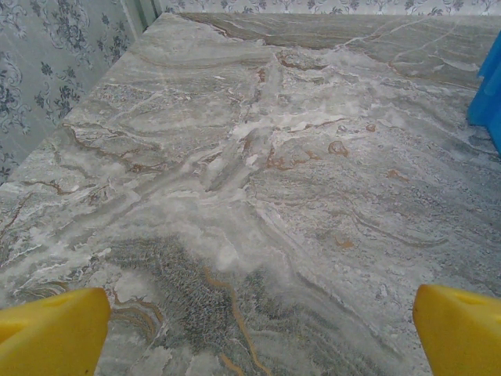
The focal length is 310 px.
> What is the remaining forward travel for the fingers to reach the blue plastic bin near [484, 111]? Reply in plain English.
14.3 centimeters or so.
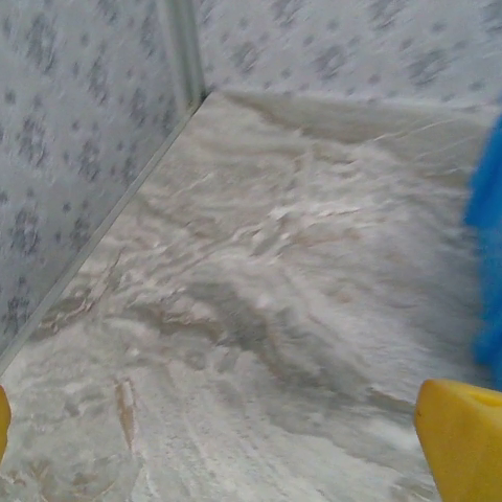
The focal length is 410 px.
> What is the remaining forward travel for the fingers to reach the blue plastic bin near [499, 209]? Reply in plain English.
21.8 centimeters or so.
